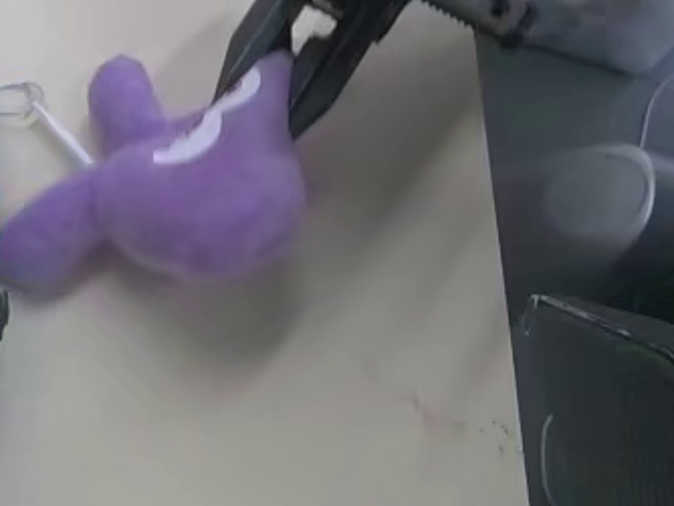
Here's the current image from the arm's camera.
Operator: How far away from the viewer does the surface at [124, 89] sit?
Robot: 0.263 metres
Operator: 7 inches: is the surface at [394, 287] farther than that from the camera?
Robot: yes
